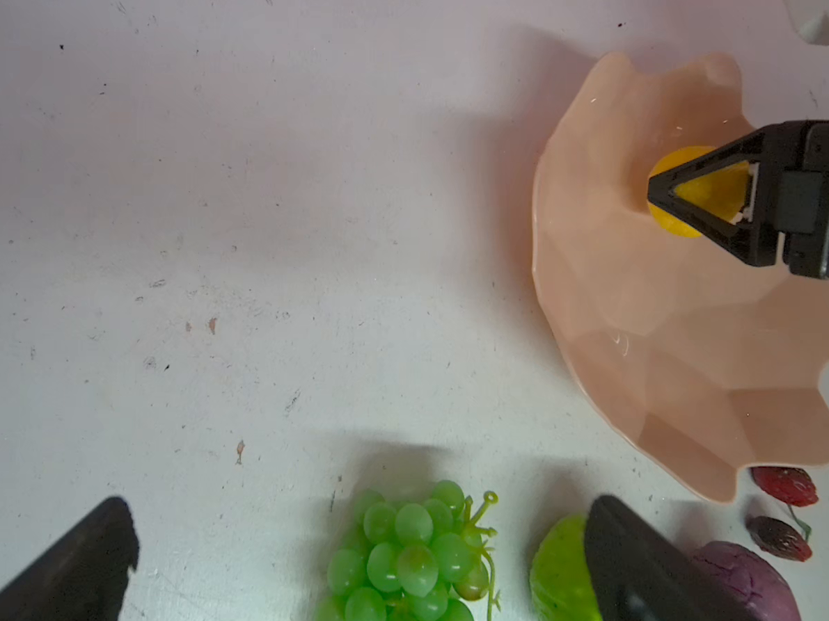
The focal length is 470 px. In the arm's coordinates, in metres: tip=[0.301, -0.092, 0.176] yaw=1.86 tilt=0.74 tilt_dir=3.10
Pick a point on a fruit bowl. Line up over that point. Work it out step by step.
Fruit bowl: at (699, 341)
Where the gripper would land: (261, 436)
Gap right in the image ≈ 0.297 m
Gap up in the image ≈ 0.050 m
Image right, in the arm's axes = (cos(yaw), sin(yaw)) = (cos(1.86), sin(1.86)) = (-0.285, 0.958)
Image up, in the arm's axes = (-sin(yaw), cos(yaw)) = (-0.958, -0.285)
Move = gap right × image right + gap up × image up = 0.297 × (-0.285, 0.958) + 0.050 × (-0.958, -0.285) = (-0.133, 0.270) m
Goal = tip + move = (0.301, -0.092) + (-0.133, 0.270) = (0.168, 0.178) m
Distance to move = √((-0.133)² + 0.270²) = 0.301 m
Lined up before the move (within 0.02 m)? 0.301 ≥ 0.02, so no
